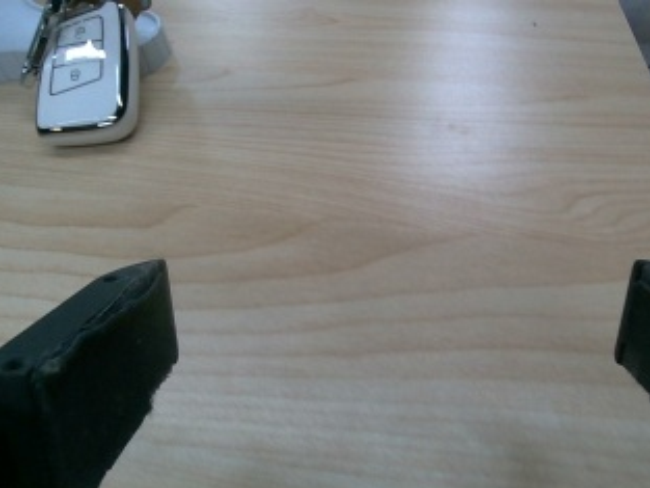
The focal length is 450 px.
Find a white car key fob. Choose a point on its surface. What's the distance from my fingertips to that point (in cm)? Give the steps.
Where the fingertips would meet: pixel (394, 275), depth ≈ 11.2 cm
White car key fob: pixel (88, 79), depth ≈ 19.2 cm
Forward = object depth − fingertip depth = 19.2 − 11.2 = 8.0 cm
Right of the fingertips ≈ -12.4 cm
Down from the fingertips ≈ -7.9 cm
Distance = √(forward² + right² + down²) = √(8.0² + (-12.4)² + (-7.9)²) = 16.7 cm
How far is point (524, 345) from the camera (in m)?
0.135
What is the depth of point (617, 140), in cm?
19.3
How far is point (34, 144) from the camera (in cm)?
20.1
